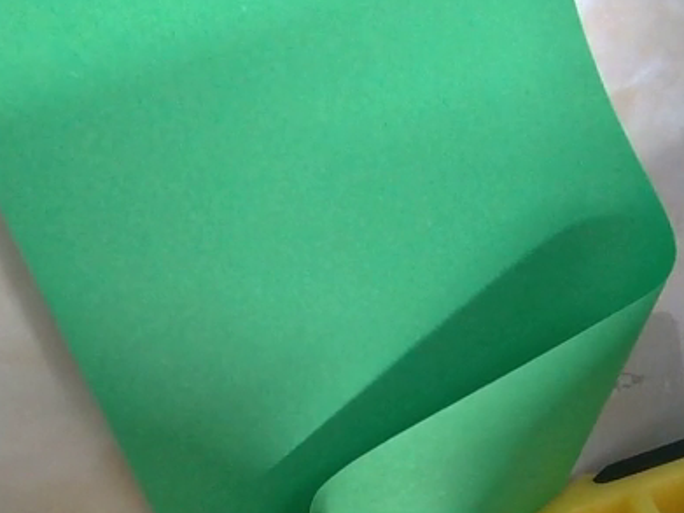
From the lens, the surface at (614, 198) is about 5 inches away.
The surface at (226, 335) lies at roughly 3 inches from the camera.
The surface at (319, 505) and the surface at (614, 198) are 3 inches apart.
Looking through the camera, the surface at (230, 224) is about 3 inches away.
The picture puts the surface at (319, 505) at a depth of 4 inches.
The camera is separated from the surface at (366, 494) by 4 inches.
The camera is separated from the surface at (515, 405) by 4 inches.
